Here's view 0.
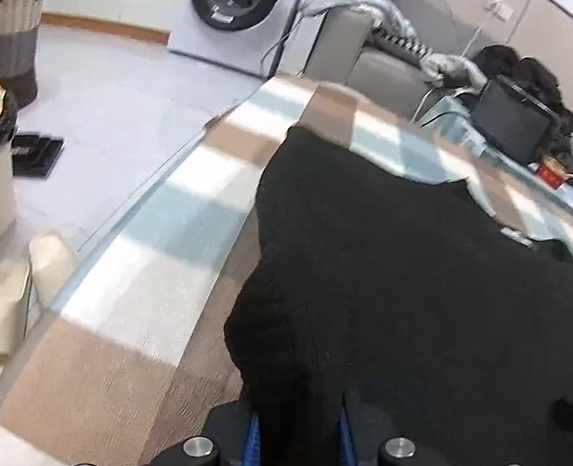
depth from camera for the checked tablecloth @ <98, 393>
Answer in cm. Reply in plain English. Roughly 14.2 centimetres.
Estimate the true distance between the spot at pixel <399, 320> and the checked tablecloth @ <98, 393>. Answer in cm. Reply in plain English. Estimated: 14.7 centimetres.
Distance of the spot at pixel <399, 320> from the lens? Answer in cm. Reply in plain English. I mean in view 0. Somewhere near 18.5 centimetres.
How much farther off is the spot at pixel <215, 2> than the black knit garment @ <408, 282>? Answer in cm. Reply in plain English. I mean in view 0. by 172.4 centimetres
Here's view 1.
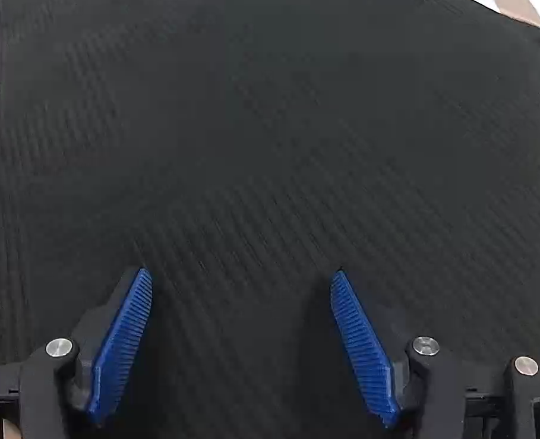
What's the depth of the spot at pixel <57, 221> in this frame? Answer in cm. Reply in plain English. The spot at pixel <57, 221> sits about 15.4 centimetres away.
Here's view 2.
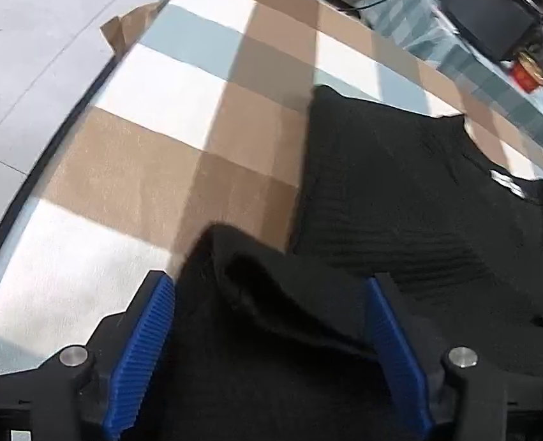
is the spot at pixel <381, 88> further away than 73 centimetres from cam No.
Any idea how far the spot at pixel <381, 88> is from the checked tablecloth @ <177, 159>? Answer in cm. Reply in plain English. My estimate is 24.8 centimetres.
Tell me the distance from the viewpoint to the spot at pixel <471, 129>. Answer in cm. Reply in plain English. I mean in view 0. Roughly 117.6 centimetres from the viewpoint.
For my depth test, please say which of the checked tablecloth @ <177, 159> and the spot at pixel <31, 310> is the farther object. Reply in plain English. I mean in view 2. It's the checked tablecloth @ <177, 159>.
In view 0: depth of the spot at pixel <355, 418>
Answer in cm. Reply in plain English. It's 7.7 centimetres away.
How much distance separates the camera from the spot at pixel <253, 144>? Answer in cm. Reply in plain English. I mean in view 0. The spot at pixel <253, 144> sits about 35.1 centimetres away.
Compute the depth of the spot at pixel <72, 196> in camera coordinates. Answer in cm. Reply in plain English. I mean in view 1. Its depth is about 16.1 centimetres.
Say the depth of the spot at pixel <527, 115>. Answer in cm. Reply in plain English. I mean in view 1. 18.7 centimetres, roughly.
